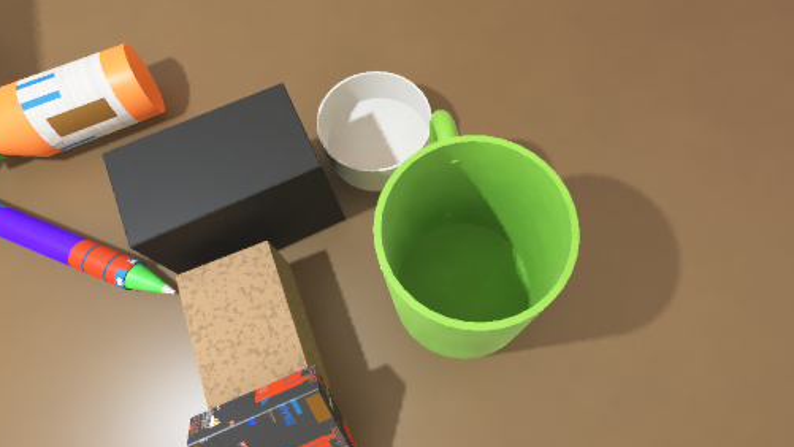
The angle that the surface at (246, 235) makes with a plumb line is 0 deg.
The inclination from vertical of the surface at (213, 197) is 90 deg.
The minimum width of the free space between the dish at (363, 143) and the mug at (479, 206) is 1.1 cm.
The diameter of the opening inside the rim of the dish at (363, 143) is 6.8 cm.
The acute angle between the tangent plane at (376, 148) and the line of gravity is 90 deg.
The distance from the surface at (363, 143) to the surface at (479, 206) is 9.7 cm.
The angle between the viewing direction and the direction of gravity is 20 deg.
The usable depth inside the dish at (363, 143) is 2.8 cm.
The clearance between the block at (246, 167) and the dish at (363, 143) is 0.6 cm.
